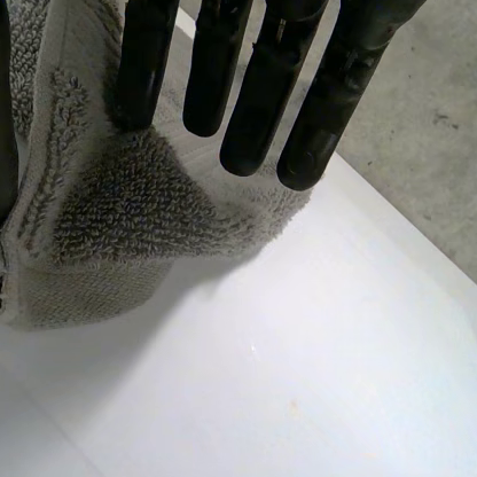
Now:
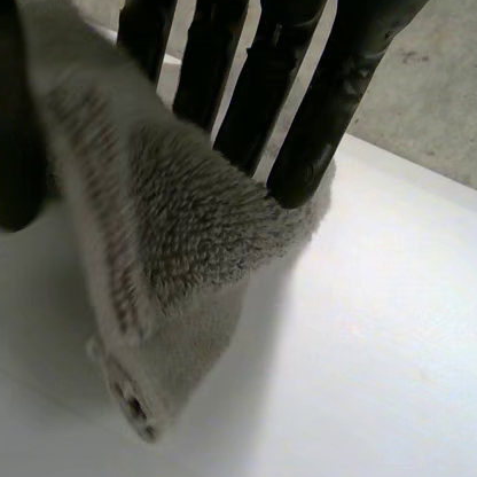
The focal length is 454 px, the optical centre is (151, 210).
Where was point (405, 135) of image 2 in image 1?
[410, 192]
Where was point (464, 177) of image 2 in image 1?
[451, 250]
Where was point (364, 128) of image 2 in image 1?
[374, 173]
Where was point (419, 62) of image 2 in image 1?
[448, 127]
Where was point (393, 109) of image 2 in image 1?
[408, 164]
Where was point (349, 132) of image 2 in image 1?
[358, 171]
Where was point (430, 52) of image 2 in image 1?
[462, 121]
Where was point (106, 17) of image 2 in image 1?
out of view
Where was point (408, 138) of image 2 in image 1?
[412, 196]
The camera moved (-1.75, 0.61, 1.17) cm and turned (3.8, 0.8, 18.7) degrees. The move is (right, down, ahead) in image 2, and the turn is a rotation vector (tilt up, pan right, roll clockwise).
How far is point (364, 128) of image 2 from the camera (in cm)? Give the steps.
Same point in image 1: (374, 173)
Lens distortion: small
Corrected for the turn = (374, 173) rotated by (-3.8, -0.8, -18.7) degrees = (346, 135)
Disparity in x = 346 - 364 = -18 px
Pixels from centre = 346 - 151 = 195 px
Depth = (focal length * move right - pixels from centre * move ahead) / disparity = (454 * (-1.75) - 195 * 1.17) / (-18) = (-794.5 - 228.15) / (-18) = -1022.65 / (-18) = 56.8 cm
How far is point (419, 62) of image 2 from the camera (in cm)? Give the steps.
Same point in image 1: (448, 127)
Lens distortion: small
Corrected for the turn = (448, 127) rotated by (-3.8, -0.8, -18.7) degrees = (398, 71)
Disparity in x = 398 - 419 = -21 px
Pixels from centre = 398 - 151 = 247 px
Depth = (focal length * move right - pixels from centre * move ahead) / disparity = (454 * (-1.75) - 247 * 1.17) / (-21) = (-794.5 - 288.99) / (-21) = -1083.49 / (-21) = 51.6 cm
